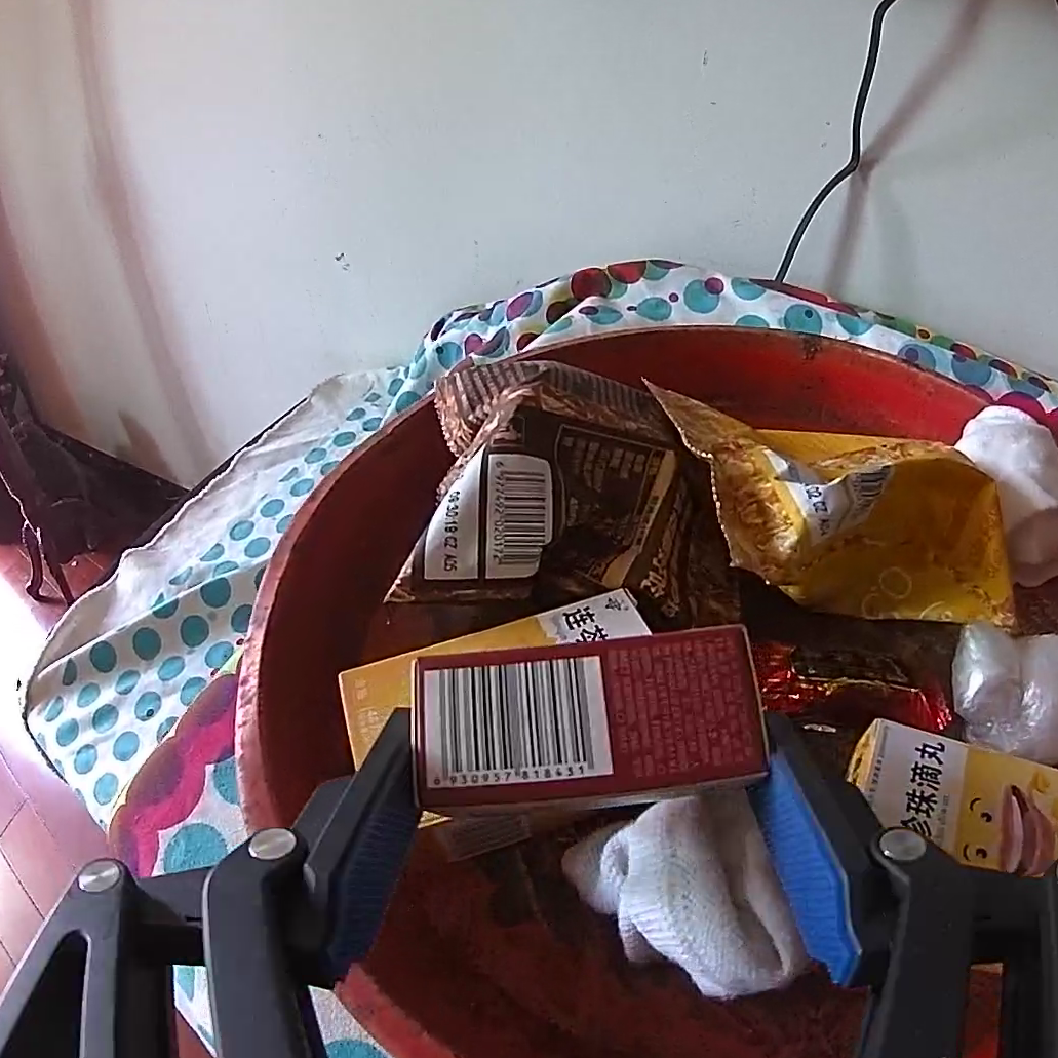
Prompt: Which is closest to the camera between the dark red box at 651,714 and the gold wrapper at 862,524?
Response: the dark red box

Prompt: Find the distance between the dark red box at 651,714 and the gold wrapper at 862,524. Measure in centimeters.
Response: roughly 10.5 centimeters

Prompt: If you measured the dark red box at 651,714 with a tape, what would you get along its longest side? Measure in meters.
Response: roughly 0.059 meters

